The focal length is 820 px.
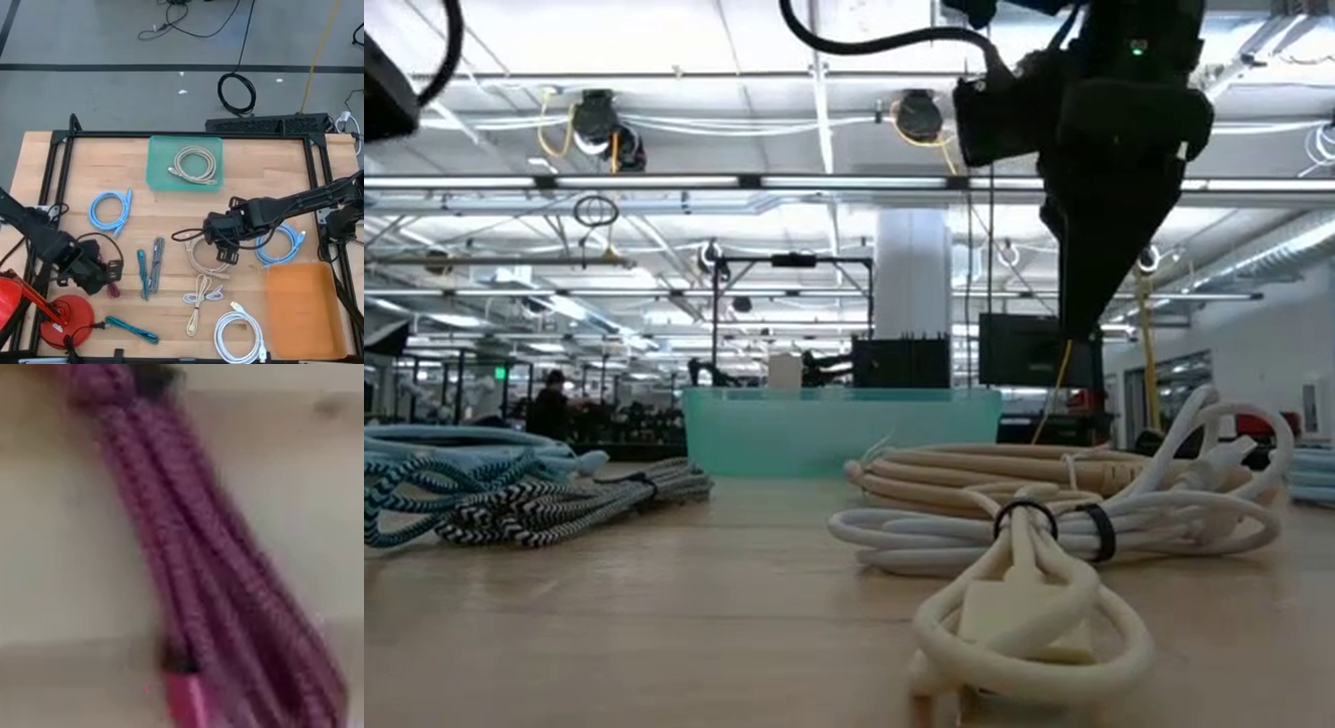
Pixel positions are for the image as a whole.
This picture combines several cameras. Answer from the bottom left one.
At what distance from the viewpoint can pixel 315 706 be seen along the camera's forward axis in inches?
6.60

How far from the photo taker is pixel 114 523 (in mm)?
154

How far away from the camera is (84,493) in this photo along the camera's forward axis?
15.0 centimetres

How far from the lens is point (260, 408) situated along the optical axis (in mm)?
152

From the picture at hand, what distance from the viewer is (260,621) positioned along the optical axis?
0.519ft

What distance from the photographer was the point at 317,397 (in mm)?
153

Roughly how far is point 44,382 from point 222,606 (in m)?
0.051

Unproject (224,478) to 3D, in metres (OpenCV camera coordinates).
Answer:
(0.008, -0.012, 0.155)

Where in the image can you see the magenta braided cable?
(162,523)

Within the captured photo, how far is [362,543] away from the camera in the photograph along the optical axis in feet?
0.554

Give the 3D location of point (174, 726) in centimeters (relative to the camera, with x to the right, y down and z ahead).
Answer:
(-0.2, 4.0, 17.6)

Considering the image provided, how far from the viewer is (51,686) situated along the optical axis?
0.539 ft

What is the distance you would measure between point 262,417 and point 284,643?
44 millimetres
